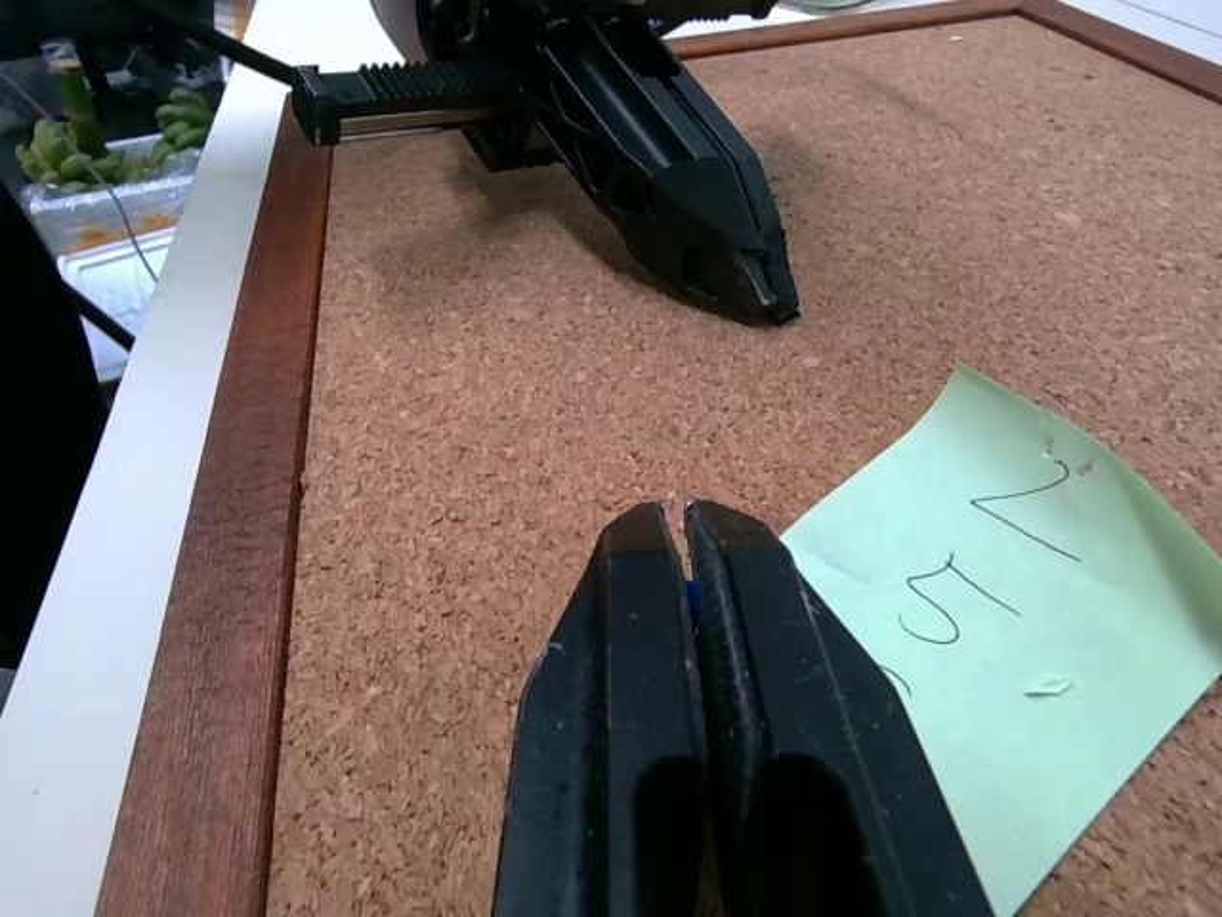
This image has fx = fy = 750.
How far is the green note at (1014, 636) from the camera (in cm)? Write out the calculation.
True span ~ 5.4 cm
Endpoints: (858, 472), (1137, 765)
Span in the image = sqrt((1137 - 858)**2 + (765 - 472)**2) = 405 px
Depth = focal length * true span / span in the image = 750 * 5.4 / 405 = 10.0 cm
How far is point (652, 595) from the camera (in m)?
0.07
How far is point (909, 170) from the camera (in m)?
0.20
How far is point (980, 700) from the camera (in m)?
0.10
